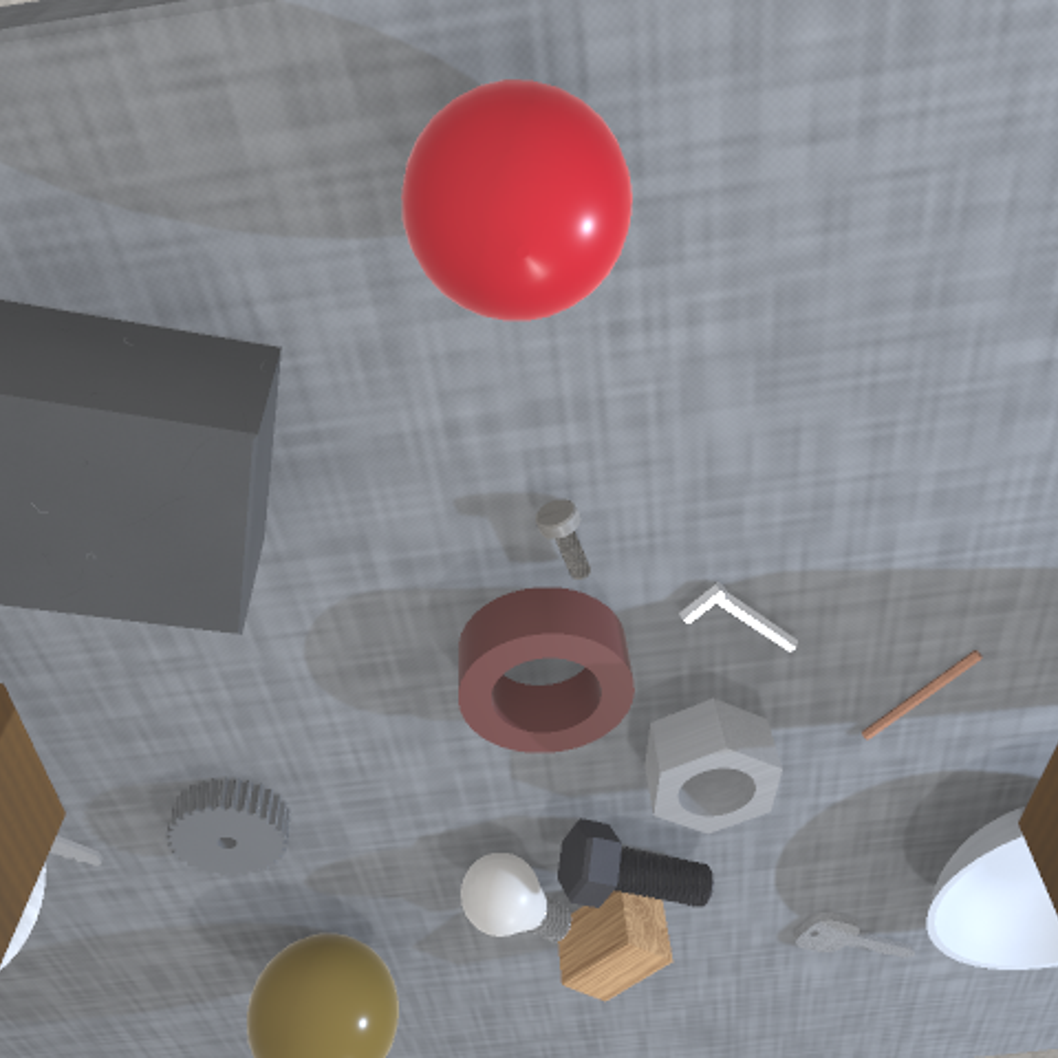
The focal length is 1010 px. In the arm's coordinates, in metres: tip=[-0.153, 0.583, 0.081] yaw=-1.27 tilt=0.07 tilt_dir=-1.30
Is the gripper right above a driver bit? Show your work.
Driver bit: at (922, 695)
Where the gripper would land: (501, 302)
Error right in the picture ≈ 0.133 m
Error up in the picture ≈ -0.161 m
Picture right, in the arm's axes = (cos(yaw), sin(yaw)) = (cos(-1.27), sin(-1.27)) = (0.296, -0.955)
Picture up, in the arm's axes = (-sin(yaw), cos(yaw)) = (0.955, 0.296)
Move = error right × picture right + error up × picture up = 0.133 × (0.296, -0.955) + (-0.161) × (0.955, 0.296) = (-0.114, -0.175) m
New position = tip + move = (-0.153, 0.583) + (-0.114, -0.175) = (-0.267, 0.408) m
Distance to move = √((-0.114)² + (-0.175)²) = 0.209 m
Lined up (within 0.02 m)? 0.209 ≥ 0.02, so no
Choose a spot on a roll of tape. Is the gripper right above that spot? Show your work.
Roll of tape: at (554, 704)
Where the gripper would land: (501, 302)
Error right in the picture ≈ 0.015 m
Error up in the picture ≈ -0.151 m
Picture right, in the arm's axes = (cos(yaw), sin(yaw)) = (cos(-1.27), sin(-1.27)) = (0.296, -0.955)
Picture up, in the arm's axes = (-sin(yaw), cos(yaw)) = (0.955, 0.296)
Move = error right × picture right + error up × picture up = 0.015 × (0.296, -0.955) + (-0.151) × (0.955, 0.296) = (-0.140, -0.059) m
New position = tip + move = (-0.153, 0.583) + (-0.140, -0.059) = (-0.293, 0.524) m
Distance to move = √((-0.140)² + (-0.059)²) = 0.152 m
Lined up (within 0.02 m)? 0.152 ≥ 0.02, so no
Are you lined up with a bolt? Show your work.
Bolt: at (560, 527)
Where the gripper would land: (501, 302)
Error right in the picture ≈ 0.015 m
Error up in the picture ≈ -0.079 m
Picture right, in the arm's axes = (cos(yaw), sin(yaw)) = (cos(-1.27), sin(-1.27)) = (0.296, -0.955)
Picture up, in the arm's axes = (-sin(yaw), cos(yaw)) = (0.955, 0.296)
Move = error right × picture right + error up × picture up = 0.015 × (0.296, -0.955) + (-0.079) × (0.955, 0.296) = (-0.071, -0.038) m
New position = tip + move = (-0.153, 0.583) + (-0.071, -0.038) = (-0.224, 0.545) m
Distance to move = √((-0.071)² + (-0.038)²) = 0.081 m
Lined up (within 0.02 m)? 0.081 ≥ 0.02, so no
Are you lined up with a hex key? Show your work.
Hex key: at (737, 609)
Where the gripper would land: (501, 302)
Error right in the picture ≈ 0.068 m
Error up in the picture ≈ -0.118 m
Picture right, in the arm's axes = (cos(yaw), sin(yaw)) = (cos(-1.27), sin(-1.27)) = (0.296, -0.955)
Picture up, in the arm's axes = (-sin(yaw), cos(yaw)) = (0.955, 0.296)
Move = error right × picture right + error up × picture up = 0.068 × (0.296, -0.955) + (-0.118) × (0.955, 0.296) = (-0.093, -0.100) m
New position = tip + move = (-0.153, 0.583) + (-0.093, -0.100) = (-0.246, 0.483) m
Distance to move = √((-0.093)² + (-0.100)²) = 0.137 m
Lined up (within 0.02 m)? 0.137 ≥ 0.02, so no
